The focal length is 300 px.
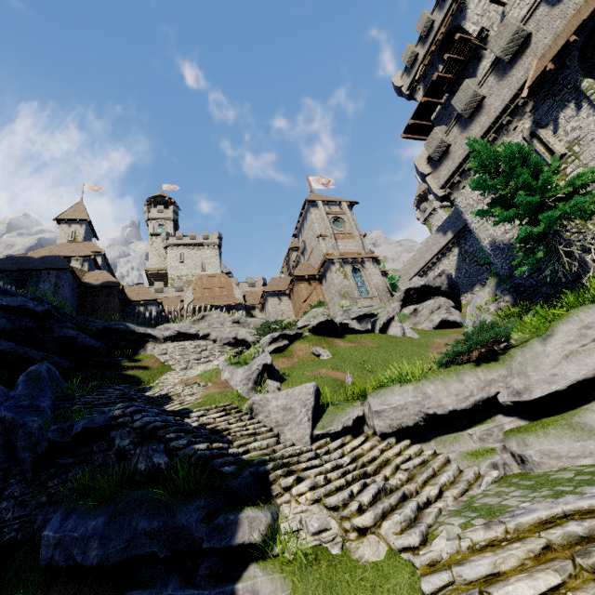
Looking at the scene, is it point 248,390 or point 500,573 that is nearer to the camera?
point 500,573

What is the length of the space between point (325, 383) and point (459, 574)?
349 inches

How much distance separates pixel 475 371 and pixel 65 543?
32.3 feet

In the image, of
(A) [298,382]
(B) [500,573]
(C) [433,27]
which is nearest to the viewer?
(B) [500,573]

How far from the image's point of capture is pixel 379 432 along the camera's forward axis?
27.2ft

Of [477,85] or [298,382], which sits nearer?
[298,382]

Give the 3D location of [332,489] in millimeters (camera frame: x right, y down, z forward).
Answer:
(666, 3665, 5680)

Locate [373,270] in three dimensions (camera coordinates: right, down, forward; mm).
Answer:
(8492, -3074, 33344)

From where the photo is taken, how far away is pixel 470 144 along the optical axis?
1566cm

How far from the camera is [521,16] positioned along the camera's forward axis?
20688 mm

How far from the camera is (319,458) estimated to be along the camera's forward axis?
734cm

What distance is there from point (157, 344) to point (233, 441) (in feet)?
50.5

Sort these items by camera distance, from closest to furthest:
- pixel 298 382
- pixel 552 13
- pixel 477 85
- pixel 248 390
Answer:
pixel 248 390
pixel 298 382
pixel 552 13
pixel 477 85

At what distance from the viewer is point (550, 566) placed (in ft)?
11.7

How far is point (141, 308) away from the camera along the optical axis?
30953 millimetres

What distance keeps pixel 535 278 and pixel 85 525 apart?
65.4ft

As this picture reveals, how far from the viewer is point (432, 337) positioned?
18562mm

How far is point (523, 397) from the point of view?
273 inches

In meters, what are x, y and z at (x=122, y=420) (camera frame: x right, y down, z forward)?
(-4.54, 3.19, 7.71)

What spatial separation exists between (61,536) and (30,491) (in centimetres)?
328

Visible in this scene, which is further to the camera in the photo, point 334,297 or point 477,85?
point 334,297

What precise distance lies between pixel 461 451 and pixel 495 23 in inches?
1206

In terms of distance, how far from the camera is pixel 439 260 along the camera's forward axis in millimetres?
39062
